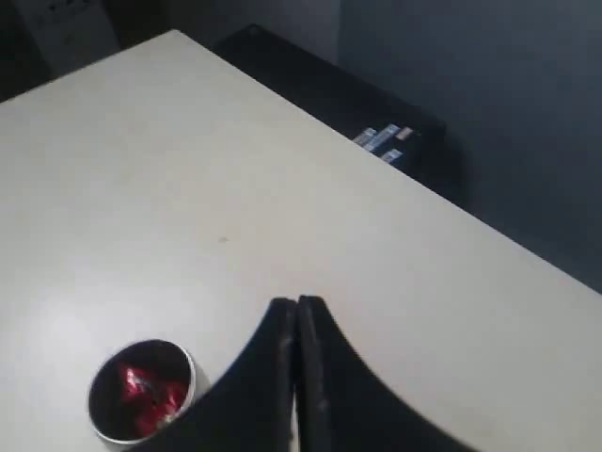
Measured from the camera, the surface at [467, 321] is 38.2 cm away.
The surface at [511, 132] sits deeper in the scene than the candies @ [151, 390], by 43.2 cm.
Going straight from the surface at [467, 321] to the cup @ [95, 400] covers 28.0 cm.
